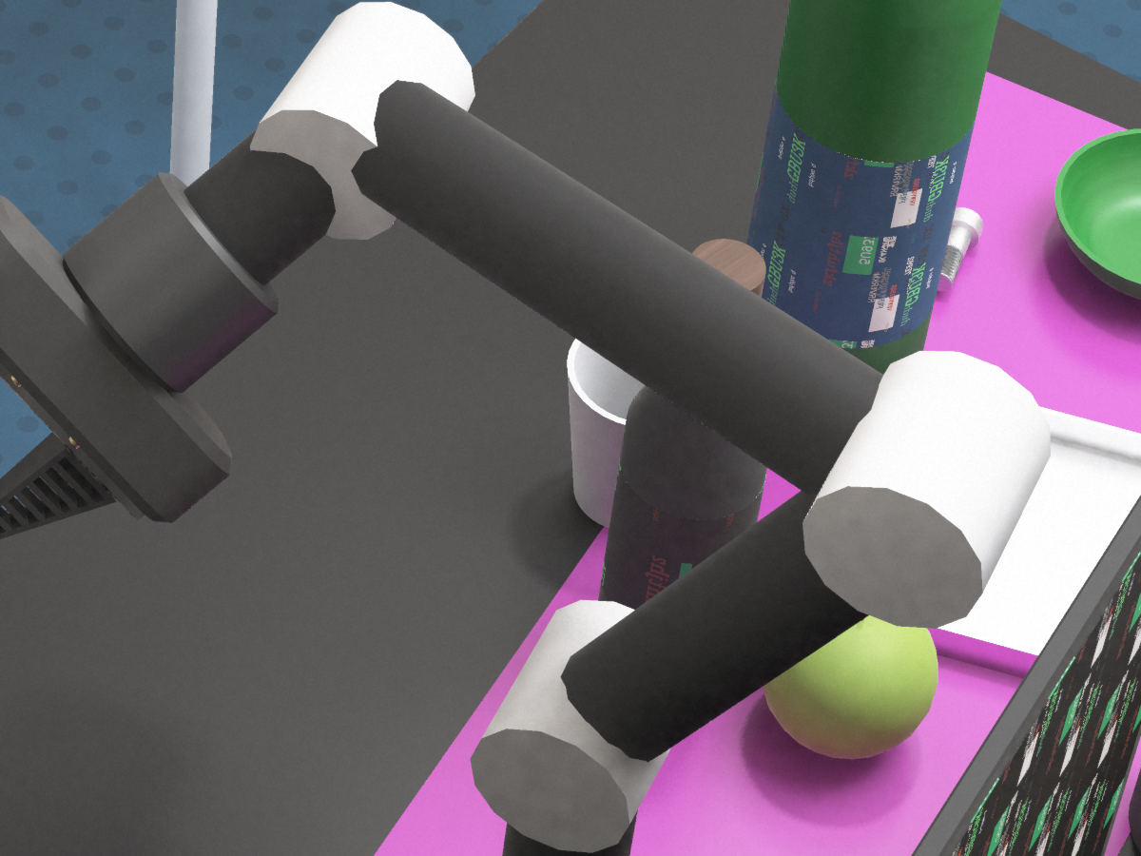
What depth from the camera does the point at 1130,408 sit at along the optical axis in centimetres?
201.0

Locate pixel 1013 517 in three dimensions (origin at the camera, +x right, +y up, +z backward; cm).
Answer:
(14.5, -3.0, -145.0)

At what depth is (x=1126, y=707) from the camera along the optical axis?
1.502 meters

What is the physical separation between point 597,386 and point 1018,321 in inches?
9.00

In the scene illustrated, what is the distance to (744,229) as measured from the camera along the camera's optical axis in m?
2.065

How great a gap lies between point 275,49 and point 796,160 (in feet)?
5.291

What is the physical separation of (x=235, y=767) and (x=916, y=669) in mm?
284

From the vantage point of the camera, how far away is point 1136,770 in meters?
1.867

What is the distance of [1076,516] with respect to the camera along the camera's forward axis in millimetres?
1958

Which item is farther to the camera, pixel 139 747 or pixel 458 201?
pixel 139 747

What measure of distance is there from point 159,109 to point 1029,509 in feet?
5.144

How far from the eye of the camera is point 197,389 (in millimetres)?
1964

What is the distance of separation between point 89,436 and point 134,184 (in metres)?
1.687

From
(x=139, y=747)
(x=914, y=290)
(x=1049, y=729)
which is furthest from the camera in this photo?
(x=914, y=290)

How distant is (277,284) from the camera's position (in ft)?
6.601

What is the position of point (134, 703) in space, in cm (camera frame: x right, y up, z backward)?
(-18.2, -11.5, -184.1)

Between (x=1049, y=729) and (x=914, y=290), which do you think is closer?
(x=1049, y=729)

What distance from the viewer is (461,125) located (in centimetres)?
163.5

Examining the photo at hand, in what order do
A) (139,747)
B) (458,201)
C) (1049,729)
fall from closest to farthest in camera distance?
(1049,729) < (458,201) < (139,747)

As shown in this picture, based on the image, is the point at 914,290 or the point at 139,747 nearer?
the point at 139,747

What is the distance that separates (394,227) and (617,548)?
0.923ft

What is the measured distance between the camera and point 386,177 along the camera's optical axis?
5.390 feet

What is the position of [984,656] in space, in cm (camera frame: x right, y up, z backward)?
(17.7, -9.8, -189.2)
